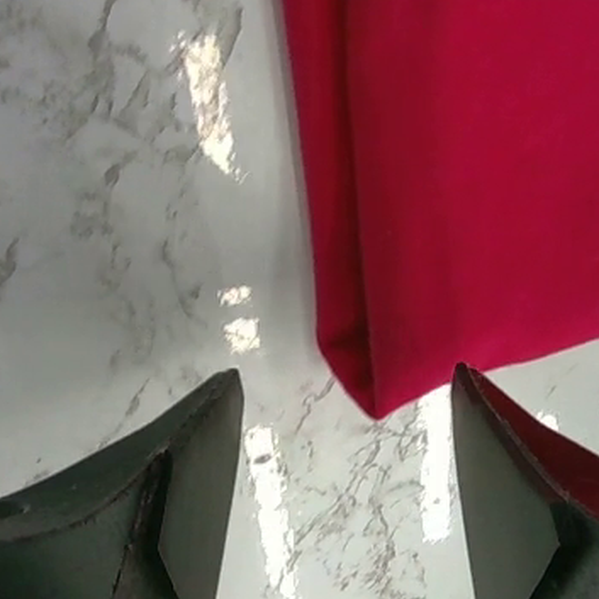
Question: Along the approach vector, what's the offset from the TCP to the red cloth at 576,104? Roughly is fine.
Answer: Approximately 3 in.

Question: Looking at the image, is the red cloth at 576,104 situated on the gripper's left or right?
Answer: Right.

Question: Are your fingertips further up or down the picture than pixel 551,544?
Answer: Up.

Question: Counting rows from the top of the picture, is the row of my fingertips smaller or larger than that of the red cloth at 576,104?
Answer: Larger.

